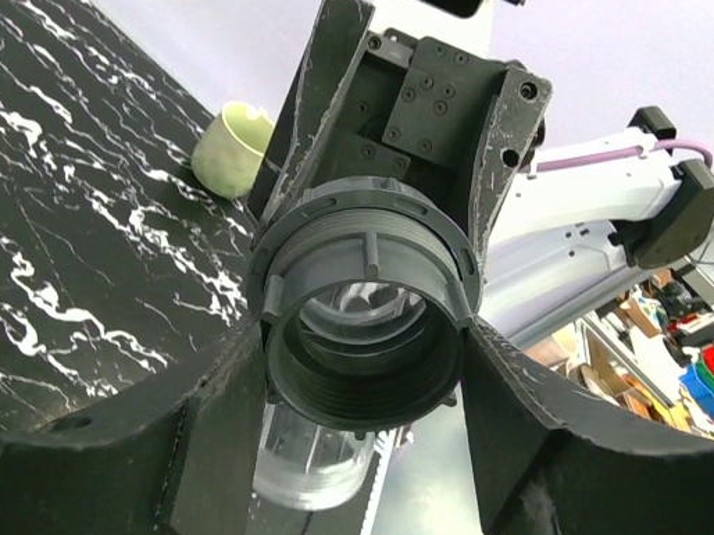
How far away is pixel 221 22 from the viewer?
76.2 centimetres

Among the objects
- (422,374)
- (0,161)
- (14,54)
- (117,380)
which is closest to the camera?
(422,374)

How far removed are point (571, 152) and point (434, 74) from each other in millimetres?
224

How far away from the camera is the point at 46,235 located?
48.9cm

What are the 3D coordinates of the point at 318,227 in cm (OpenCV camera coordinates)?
(-1.0, -1.0, 13.9)

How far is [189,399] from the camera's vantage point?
0.087m

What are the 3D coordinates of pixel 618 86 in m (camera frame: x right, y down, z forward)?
(0.338, -0.233, 0.682)

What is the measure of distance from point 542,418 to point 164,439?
0.053 metres

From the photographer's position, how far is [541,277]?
1.656 ft

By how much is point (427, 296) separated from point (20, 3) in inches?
28.74

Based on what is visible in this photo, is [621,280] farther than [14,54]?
Yes

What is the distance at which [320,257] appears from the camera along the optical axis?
134 mm

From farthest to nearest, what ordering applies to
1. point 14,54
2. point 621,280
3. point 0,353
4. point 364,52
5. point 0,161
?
point 621,280, point 14,54, point 0,161, point 0,353, point 364,52

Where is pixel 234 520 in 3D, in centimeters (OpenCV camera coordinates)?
(-2.5, 5.1, 11.0)

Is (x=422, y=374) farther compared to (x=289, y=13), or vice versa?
(x=289, y=13)

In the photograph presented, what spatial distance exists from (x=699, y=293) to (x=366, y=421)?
1.035 meters

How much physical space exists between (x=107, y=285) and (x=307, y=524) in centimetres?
28.5

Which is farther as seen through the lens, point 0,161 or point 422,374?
point 0,161

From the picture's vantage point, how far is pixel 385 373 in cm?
15.3

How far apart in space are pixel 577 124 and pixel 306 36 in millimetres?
390

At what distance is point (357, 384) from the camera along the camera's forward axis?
0.502 feet

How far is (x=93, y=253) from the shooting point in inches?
20.10

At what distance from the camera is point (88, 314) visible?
0.472 meters
